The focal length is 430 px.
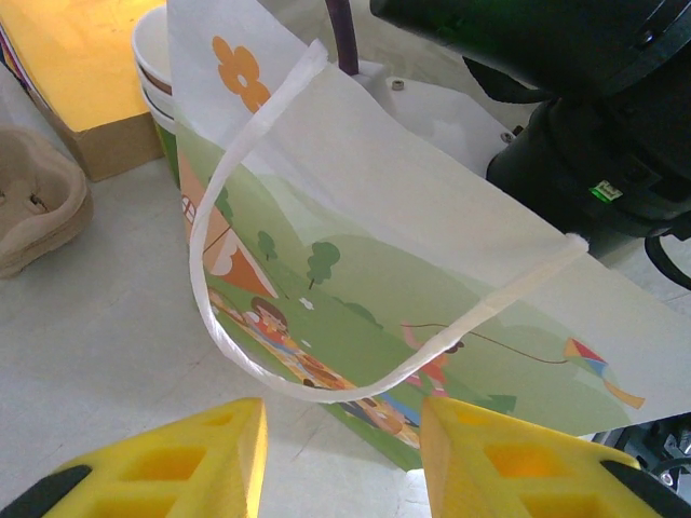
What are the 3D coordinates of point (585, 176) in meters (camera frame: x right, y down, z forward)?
(0.077, -0.026, 0.132)

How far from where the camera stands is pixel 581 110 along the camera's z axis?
12.7 cm

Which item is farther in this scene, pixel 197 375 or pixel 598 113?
pixel 197 375

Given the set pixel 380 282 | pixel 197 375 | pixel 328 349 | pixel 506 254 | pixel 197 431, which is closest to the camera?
pixel 197 431

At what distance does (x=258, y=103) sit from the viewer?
0.435 ft

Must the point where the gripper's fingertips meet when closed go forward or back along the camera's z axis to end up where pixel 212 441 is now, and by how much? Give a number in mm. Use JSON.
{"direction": "back", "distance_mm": 22}

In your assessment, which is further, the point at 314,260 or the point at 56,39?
the point at 56,39

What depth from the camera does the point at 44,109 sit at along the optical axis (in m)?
0.357

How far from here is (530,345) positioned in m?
0.126

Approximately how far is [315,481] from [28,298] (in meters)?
0.248

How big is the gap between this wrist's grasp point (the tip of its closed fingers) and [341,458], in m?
0.240

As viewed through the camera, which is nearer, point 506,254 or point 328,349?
point 506,254

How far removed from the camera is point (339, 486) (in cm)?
29.7

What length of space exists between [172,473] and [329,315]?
0.123 metres

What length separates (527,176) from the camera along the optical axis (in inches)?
5.85

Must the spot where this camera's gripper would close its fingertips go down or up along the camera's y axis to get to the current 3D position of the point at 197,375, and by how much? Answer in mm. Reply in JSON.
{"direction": "down", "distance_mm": 49}

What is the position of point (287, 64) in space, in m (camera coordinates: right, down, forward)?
(-0.014, -0.054, 0.116)

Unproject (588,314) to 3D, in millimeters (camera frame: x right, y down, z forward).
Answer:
(63, 14, 106)

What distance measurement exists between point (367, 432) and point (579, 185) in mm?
229

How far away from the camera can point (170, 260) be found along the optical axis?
1.147 ft

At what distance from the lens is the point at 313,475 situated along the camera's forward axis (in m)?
0.297

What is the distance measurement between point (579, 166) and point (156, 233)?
0.323 meters

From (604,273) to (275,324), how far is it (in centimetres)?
18.2

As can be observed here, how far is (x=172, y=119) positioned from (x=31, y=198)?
143mm

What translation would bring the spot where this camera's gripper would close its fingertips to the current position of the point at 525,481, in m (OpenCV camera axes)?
(0.025, -0.004, -0.034)

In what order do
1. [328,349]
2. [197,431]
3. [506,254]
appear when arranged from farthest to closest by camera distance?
[328,349], [506,254], [197,431]

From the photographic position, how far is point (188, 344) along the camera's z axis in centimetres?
32.1
